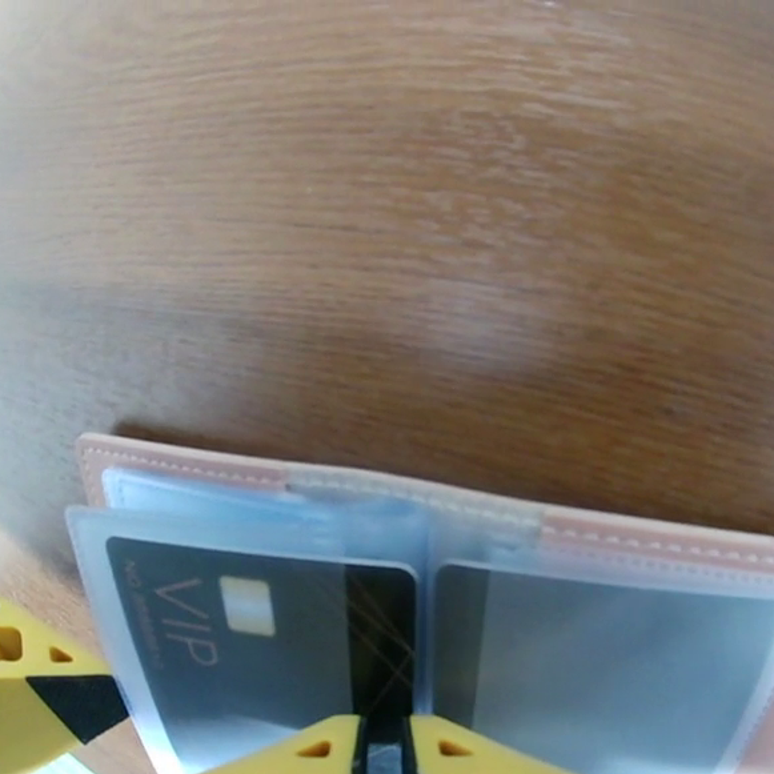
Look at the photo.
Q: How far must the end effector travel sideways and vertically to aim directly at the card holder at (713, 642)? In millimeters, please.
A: right: 47, then up: 23
